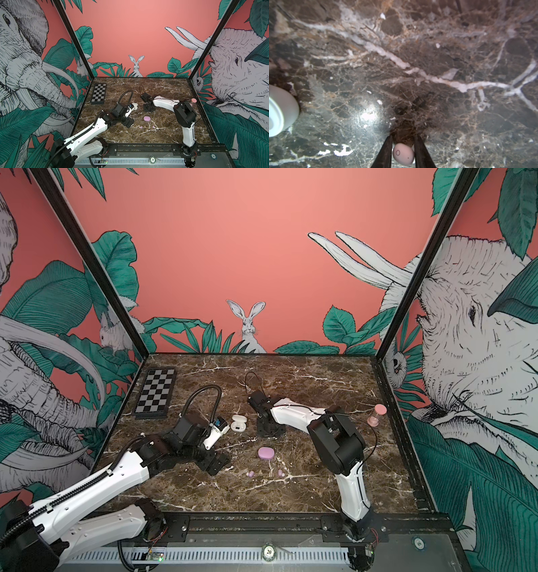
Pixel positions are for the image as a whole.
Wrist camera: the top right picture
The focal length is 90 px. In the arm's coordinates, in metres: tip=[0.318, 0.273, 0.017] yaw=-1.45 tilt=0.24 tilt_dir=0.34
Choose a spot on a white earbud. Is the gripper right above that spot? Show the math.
White earbud: pixel (403, 154)
Going straight down, the gripper lands at: (401, 140)
Offset right in the image ~ 0.002 m
Offset up in the image ~ -0.005 m
Image right, in the arm's axes = (cos(yaw), sin(yaw)) = (cos(-1.45), sin(-1.45)) = (0.121, -0.993)
Image up, in the arm's axes = (-sin(yaw), cos(yaw)) = (0.993, 0.121)
Move = offset right * image right + offset up * image up = 0.002 * (0.121, -0.993) + (-0.005) * (0.993, 0.121) = (-0.005, -0.003) m
Goal = tip + move = (0.318, 0.273) + (-0.005, -0.003) = (0.313, 0.270) m
Distance to move = sqrt((-0.005)**2 + (-0.003)**2) = 0.006 m
Lined up (within 0.02 m)? 0.006 < 0.02, so yes
